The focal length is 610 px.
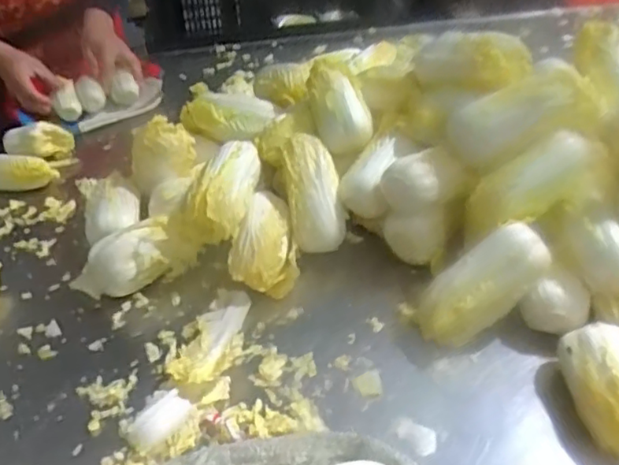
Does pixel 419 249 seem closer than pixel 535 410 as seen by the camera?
No

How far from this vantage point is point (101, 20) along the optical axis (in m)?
1.104

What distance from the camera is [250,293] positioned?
736 millimetres

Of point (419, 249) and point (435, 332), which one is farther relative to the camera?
point (419, 249)

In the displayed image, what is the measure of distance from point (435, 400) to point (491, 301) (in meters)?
0.118

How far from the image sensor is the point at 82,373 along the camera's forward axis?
65.5cm

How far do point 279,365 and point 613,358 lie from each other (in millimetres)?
326

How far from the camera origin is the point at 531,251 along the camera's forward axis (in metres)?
0.628

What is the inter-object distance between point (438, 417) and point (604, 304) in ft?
0.714

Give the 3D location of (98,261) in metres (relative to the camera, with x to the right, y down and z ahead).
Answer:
(-0.256, 0.035, 0.736)

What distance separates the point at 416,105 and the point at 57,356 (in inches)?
20.26

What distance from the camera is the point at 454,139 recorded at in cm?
69.1

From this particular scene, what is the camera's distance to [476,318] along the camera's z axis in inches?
25.22

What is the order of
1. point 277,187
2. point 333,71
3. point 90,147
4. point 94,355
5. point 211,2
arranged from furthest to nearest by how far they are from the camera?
point 211,2
point 90,147
point 277,187
point 333,71
point 94,355

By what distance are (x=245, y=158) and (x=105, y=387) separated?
31.6 cm

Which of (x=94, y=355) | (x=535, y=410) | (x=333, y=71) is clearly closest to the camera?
(x=535, y=410)

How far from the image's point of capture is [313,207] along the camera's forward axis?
2.437ft

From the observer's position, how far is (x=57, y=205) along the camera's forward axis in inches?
34.85

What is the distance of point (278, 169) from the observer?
2.664 feet

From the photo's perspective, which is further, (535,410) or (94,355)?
(94,355)

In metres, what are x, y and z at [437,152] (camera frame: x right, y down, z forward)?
(0.148, -0.093, 0.705)

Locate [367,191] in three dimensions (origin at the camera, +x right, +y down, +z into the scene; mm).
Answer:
(69, -49, 727)

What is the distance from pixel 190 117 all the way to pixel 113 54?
36.3cm
